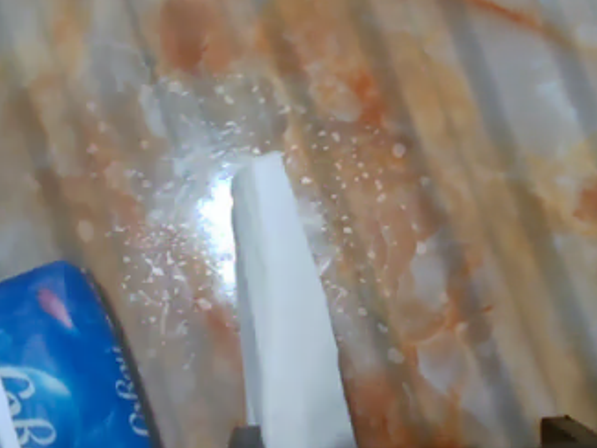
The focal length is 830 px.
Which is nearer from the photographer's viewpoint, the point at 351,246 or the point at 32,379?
the point at 32,379

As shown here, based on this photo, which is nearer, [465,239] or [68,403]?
[68,403]

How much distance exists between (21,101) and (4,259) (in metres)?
0.083

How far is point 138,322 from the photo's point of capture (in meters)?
0.418

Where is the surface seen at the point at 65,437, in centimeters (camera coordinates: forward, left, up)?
(35.5, 10.1, -9.3)

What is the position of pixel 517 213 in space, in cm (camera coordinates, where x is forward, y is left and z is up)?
(42.8, -11.1, 0.5)

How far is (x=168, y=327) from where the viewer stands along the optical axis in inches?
16.45

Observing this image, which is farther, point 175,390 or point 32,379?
point 175,390

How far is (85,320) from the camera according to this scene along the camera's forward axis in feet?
1.226

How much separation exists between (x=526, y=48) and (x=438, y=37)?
0.046 metres

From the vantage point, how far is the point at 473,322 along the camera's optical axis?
1.378ft

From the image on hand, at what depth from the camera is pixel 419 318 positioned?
0.420 metres

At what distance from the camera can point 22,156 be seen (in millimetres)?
428

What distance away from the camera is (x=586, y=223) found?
428 millimetres

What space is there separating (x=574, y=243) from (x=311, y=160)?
13.9cm

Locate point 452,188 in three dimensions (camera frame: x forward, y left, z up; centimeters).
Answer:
(42.9, -7.9, 1.8)

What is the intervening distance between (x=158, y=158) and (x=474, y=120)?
16.4 centimetres

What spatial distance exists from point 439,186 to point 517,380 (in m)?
0.104

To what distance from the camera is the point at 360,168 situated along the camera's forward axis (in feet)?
1.407

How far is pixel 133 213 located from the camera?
0.425 m
